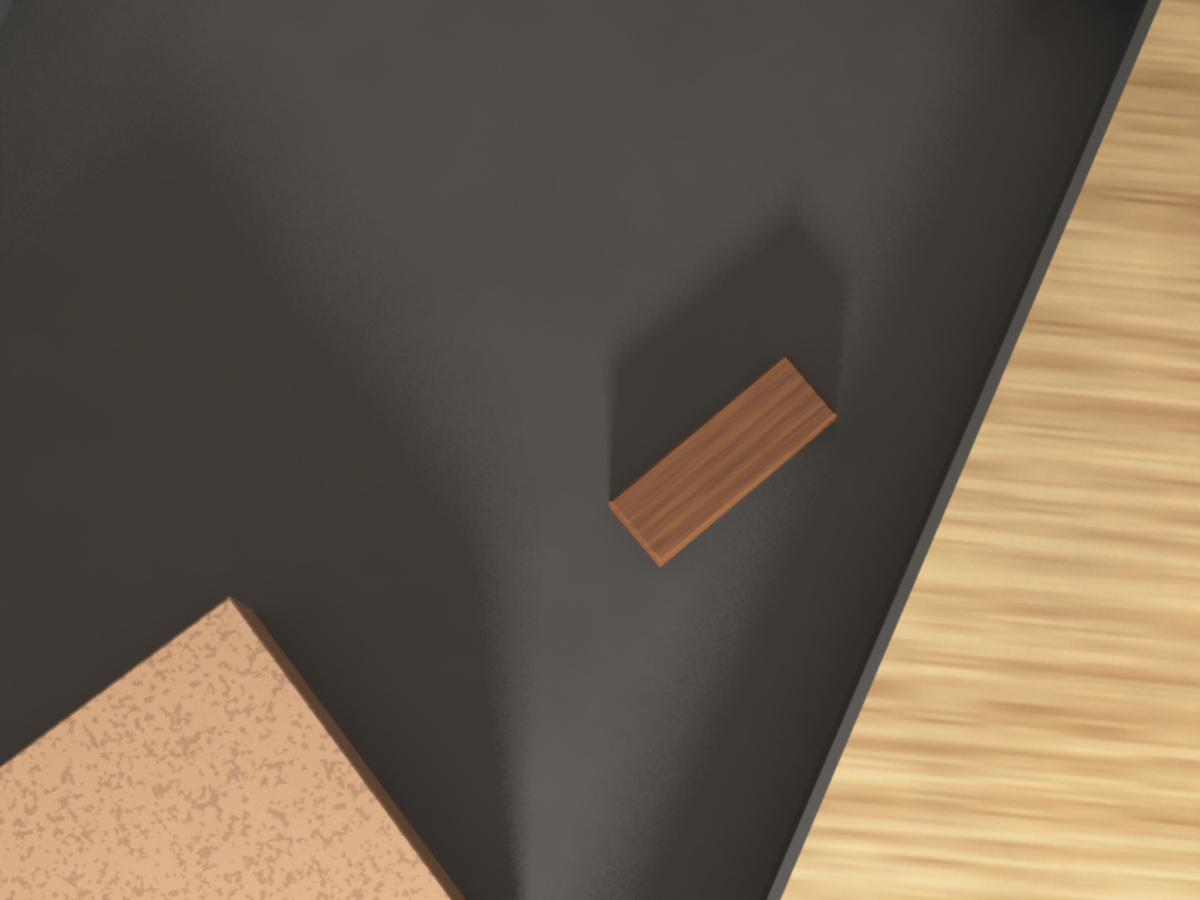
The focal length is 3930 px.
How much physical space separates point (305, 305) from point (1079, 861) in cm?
35.4

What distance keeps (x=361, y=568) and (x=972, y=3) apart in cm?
31.3

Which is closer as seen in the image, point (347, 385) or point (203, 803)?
point (203, 803)

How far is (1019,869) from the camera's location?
1451 millimetres

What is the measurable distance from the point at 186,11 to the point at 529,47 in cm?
13.0

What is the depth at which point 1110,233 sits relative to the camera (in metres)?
1.475

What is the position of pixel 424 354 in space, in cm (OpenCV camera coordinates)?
(-6.6, -3.6, 147.0)

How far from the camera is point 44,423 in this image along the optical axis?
146.8cm

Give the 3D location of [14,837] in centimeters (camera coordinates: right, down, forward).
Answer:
(-20.4, 13.5, 137.2)

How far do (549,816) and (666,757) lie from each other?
0.159ft

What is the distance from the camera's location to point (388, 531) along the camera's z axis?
146.3 centimetres

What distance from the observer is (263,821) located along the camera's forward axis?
137.1 centimetres

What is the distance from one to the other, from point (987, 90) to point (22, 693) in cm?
42.5

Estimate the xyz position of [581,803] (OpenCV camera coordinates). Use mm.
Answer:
(-7, 131, 1452)

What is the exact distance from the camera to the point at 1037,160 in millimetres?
1475

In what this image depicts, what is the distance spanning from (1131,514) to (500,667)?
0.793ft

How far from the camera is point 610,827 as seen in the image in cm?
145.1

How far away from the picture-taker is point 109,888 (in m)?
1.370

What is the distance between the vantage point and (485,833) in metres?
1.451
